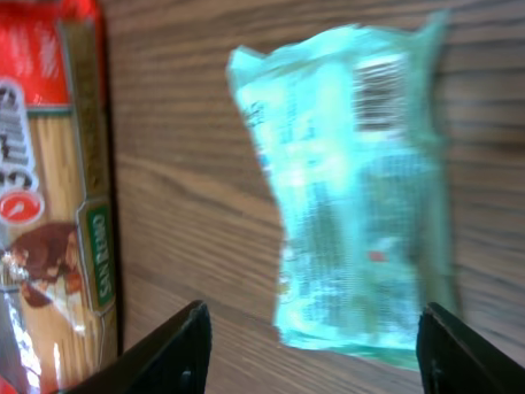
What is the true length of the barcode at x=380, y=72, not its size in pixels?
roughly 0.024 metres
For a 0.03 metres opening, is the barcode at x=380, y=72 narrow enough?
yes
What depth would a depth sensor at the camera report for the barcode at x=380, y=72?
roughly 0.123 metres
